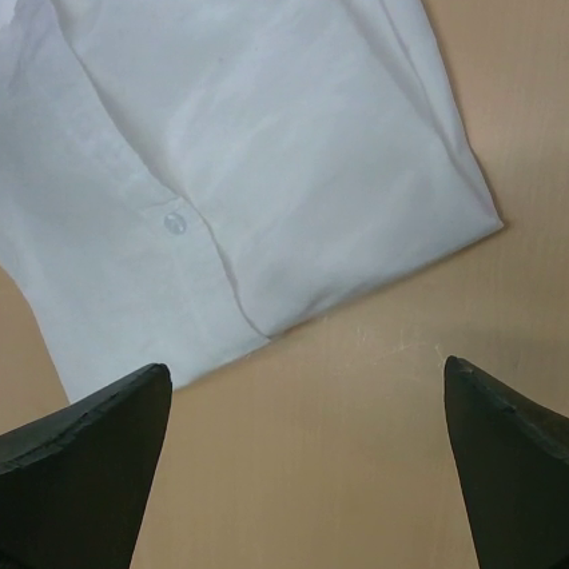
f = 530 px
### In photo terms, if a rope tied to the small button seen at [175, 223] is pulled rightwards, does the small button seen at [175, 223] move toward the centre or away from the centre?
toward the centre

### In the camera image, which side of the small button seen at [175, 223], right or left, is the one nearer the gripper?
right

